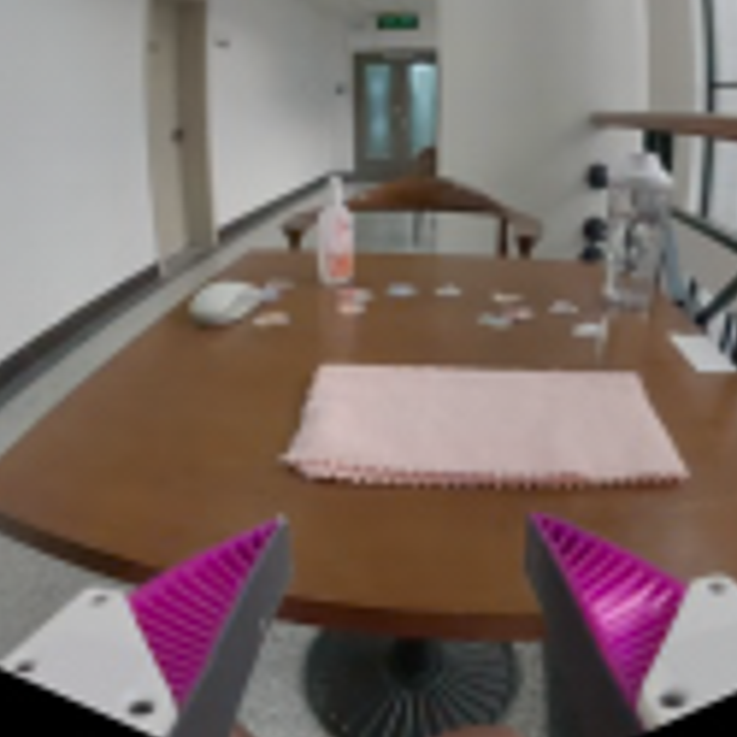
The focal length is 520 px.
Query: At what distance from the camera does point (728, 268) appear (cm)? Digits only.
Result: 358.5
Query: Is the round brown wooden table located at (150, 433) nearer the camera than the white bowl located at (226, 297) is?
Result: yes
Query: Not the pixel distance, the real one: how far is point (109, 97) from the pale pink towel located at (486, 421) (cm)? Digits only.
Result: 289.3
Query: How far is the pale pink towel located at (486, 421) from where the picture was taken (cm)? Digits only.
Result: 37.5
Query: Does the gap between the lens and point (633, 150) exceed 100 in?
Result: no
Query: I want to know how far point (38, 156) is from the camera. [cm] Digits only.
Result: 187.8
